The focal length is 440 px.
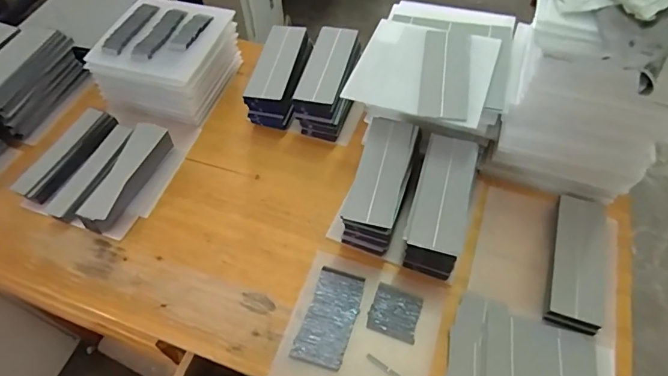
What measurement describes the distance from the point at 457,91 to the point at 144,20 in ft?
1.501

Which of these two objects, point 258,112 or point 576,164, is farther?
point 258,112

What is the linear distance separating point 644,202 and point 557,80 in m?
1.468

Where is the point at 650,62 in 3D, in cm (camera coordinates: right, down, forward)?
(25.8, -10.3, 36.1)

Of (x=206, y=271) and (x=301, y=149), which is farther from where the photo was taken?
(x=301, y=149)

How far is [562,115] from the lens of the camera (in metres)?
0.476

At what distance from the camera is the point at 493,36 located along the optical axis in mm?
567

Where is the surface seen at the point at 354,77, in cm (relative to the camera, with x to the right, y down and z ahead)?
(2.4, -13.4, 53.5)

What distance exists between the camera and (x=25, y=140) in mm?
644

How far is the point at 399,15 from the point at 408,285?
0.366 meters

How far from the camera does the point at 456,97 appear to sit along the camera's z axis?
50.4 centimetres

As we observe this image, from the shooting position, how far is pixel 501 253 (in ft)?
1.747

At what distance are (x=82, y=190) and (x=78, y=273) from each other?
0.108 m

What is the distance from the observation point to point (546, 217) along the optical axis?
0.550 m

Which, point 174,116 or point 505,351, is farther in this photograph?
point 174,116

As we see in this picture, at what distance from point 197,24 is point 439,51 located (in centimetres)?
34.5

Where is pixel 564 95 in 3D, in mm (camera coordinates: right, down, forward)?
(239, -95, 457)

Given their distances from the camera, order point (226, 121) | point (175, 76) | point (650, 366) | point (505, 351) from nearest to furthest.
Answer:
point (505, 351) → point (175, 76) → point (226, 121) → point (650, 366)

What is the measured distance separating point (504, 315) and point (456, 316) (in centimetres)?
5.3

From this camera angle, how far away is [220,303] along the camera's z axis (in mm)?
500

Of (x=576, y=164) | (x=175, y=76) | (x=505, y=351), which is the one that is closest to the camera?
(x=505, y=351)

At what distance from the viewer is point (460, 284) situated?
0.506 m

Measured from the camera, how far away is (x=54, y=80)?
667 millimetres
